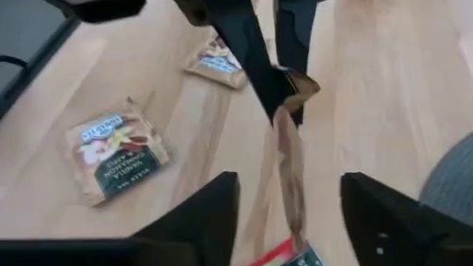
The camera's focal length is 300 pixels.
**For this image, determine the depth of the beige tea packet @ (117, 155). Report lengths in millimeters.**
227

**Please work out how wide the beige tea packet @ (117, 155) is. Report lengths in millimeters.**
65

